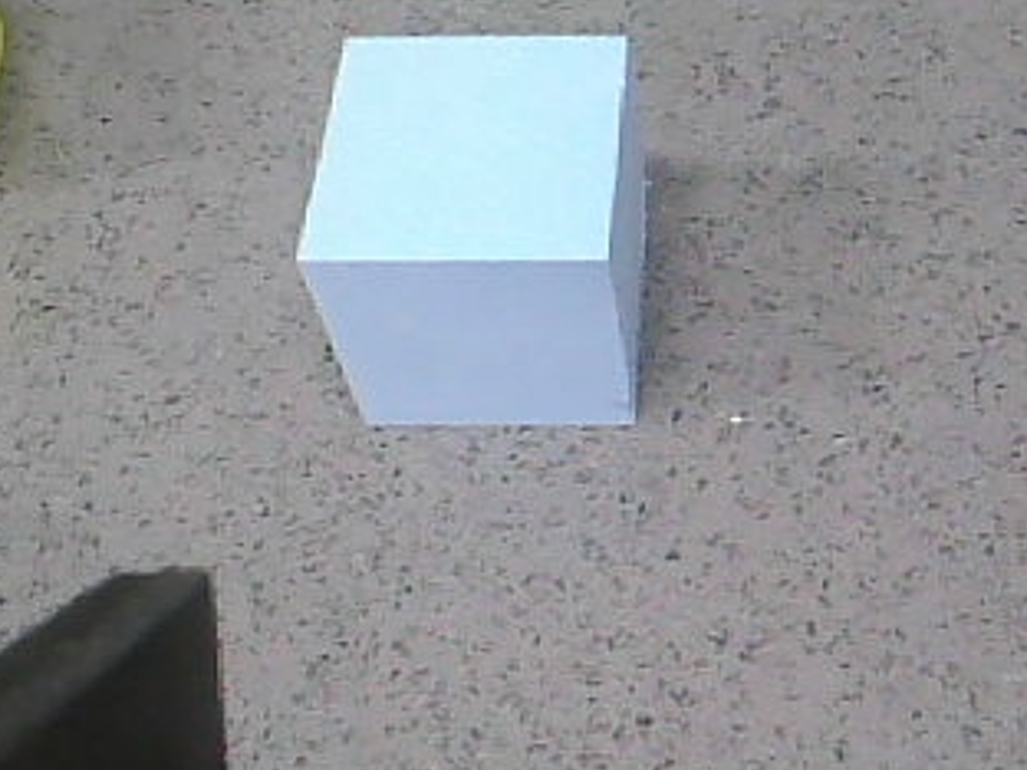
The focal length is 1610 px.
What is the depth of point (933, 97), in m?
0.41
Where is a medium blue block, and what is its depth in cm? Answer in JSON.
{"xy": [472, 241], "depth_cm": 30.8}
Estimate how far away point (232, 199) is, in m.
0.40
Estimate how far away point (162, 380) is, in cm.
36.7
